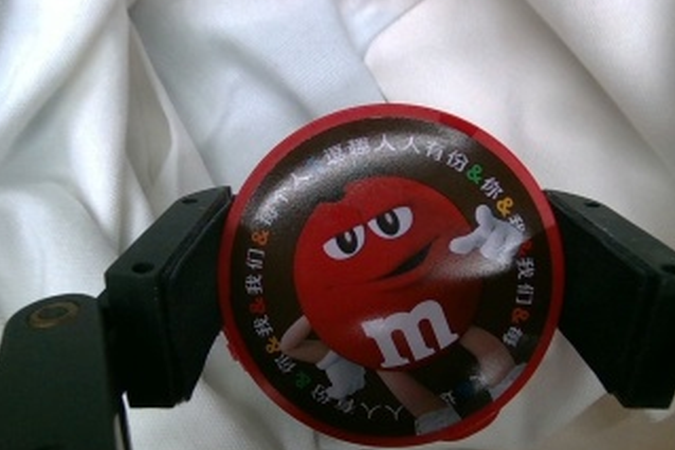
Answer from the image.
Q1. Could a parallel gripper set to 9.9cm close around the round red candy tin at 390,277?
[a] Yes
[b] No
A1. a

